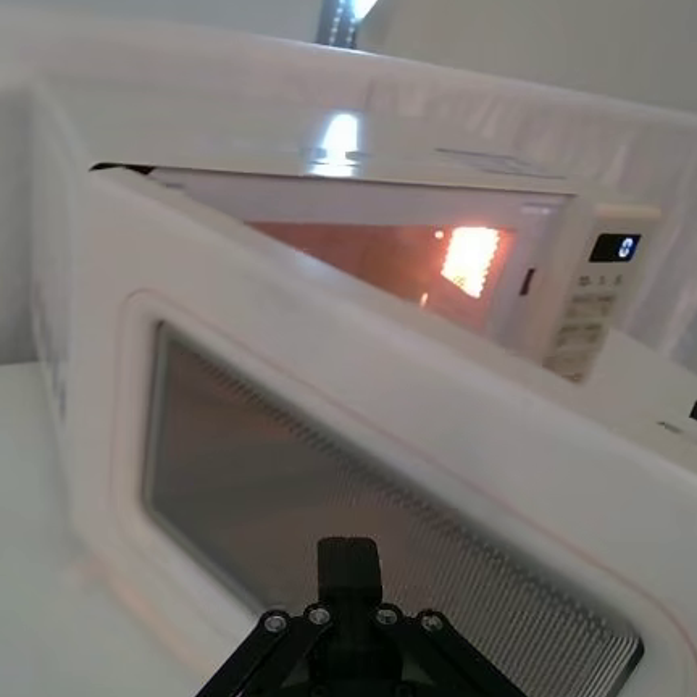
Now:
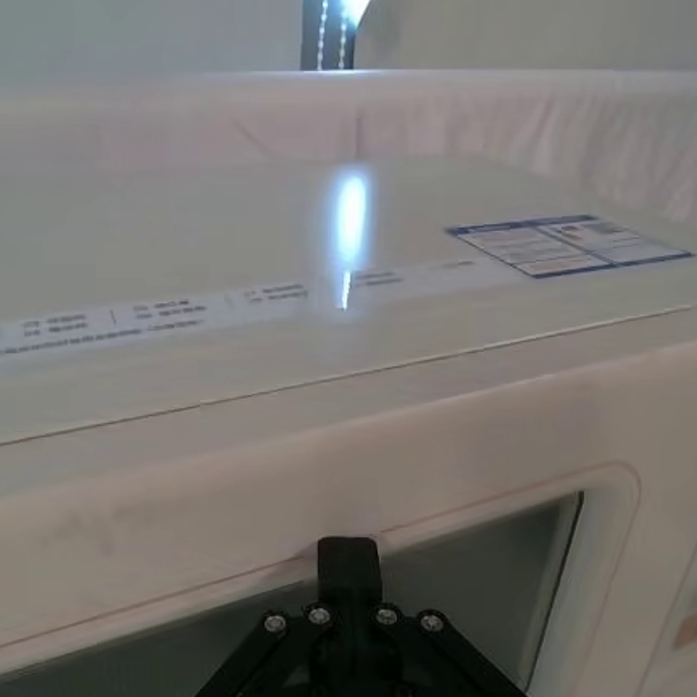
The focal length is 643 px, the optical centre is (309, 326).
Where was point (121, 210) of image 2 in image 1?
[247, 111]
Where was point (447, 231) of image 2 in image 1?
[437, 149]
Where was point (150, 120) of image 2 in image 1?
[238, 62]
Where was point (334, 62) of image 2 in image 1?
[341, 44]
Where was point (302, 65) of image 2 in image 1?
[317, 42]
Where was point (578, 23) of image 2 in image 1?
[521, 45]
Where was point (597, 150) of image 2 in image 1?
[523, 138]
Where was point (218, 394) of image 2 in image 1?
[355, 177]
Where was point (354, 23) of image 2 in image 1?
[358, 17]
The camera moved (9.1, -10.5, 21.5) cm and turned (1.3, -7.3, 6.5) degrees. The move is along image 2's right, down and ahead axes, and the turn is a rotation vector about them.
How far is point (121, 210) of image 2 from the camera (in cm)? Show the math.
Same point in image 1: (247, 111)
Lens distortion: small
Corrected for the turn = (247, 111) rotated by (-1.3, 7.3, -6.5) degrees = (306, 132)
Disparity in x = 306 - 121 = 185 px
Pixels from centre = 306 - 309 = -3 px
Depth = (focal length × move right - pixels from centre × move ahead) / disparity = (643 × 9.1 - (-3) × 21.5) / 185 = (5851.3 - (-64.5)) / 185 = 5915.8 / 185 = 32.0 cm
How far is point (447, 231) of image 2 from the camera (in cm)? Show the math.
Same point in image 1: (437, 149)
Lens distortion: small
Corrected for the turn = (437, 149) rotated by (-1.3, 7.3, -6.5) degrees = (503, 141)
Disparity in y = 141 - 231 = -90 px
Pixels from centre = 141 - 326 = -185 px
Depth = (focal length × move down - pixels from centre × move ahead) / disparity = (643 × (-10.5) - (-185) × 21.5) / (-90) = (-6751.5 - (-3977.5)) / (-90) = -2774 / (-90) = 30.8 cm
